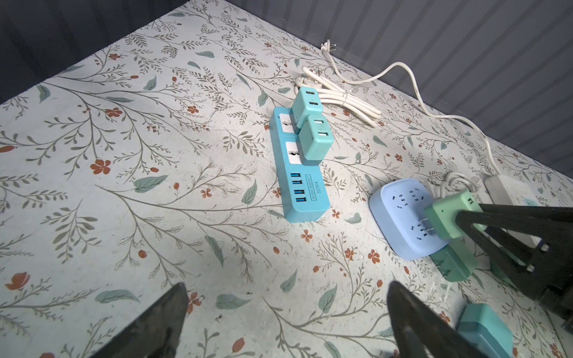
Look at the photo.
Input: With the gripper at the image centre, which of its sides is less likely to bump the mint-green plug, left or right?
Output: left
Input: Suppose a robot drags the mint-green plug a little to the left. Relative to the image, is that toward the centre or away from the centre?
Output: toward the centre
